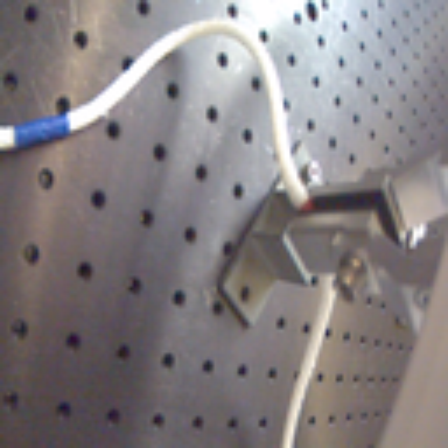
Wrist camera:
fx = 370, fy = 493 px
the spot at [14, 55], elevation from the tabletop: 0 centimetres
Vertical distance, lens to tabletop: 16 centimetres
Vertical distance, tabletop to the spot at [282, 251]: 2 centimetres
